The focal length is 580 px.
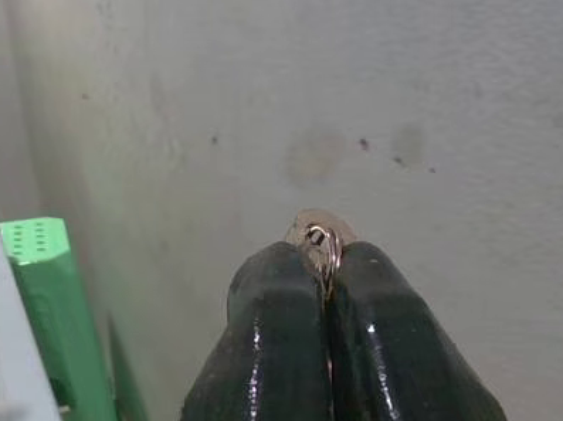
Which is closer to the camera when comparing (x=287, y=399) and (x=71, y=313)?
(x=287, y=399)

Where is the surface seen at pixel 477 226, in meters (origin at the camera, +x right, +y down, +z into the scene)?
(0.099, 0.008, 0.291)

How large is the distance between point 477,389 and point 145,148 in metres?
0.770

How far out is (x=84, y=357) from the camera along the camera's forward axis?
0.890 m

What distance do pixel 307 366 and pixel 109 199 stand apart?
1.004 meters

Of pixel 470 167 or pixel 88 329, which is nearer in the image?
pixel 470 167

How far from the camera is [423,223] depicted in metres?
0.326

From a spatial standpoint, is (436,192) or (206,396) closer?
(206,396)

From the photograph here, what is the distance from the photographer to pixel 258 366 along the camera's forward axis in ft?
0.208

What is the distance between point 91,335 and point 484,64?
0.792m

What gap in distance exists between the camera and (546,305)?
0.262 m

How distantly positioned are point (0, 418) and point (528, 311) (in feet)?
1.073

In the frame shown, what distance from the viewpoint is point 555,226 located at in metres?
0.252

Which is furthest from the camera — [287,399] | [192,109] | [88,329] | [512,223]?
[88,329]

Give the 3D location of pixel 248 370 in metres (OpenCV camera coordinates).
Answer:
(-0.004, 0.018, 0.063)

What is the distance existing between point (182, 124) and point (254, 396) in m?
0.608

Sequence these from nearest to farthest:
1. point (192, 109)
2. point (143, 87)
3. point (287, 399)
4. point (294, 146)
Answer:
point (287, 399), point (294, 146), point (192, 109), point (143, 87)

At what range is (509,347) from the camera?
285 mm

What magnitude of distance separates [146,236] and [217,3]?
0.456 m

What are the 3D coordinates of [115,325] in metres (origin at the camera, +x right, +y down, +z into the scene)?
(-0.336, 0.235, 1.156)

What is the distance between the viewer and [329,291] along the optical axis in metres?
0.086

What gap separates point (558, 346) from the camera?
0.260 metres

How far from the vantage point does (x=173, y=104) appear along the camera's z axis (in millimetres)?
658
